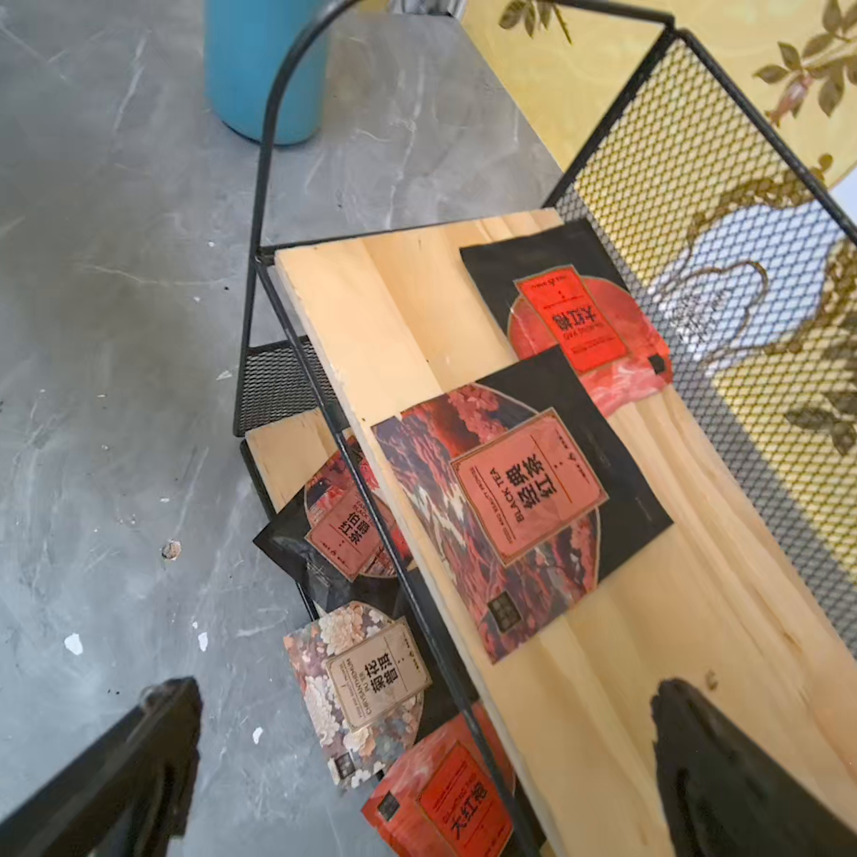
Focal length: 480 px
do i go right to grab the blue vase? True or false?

false

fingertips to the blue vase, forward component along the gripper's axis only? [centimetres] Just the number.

37.1

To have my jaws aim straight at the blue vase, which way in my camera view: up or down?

up

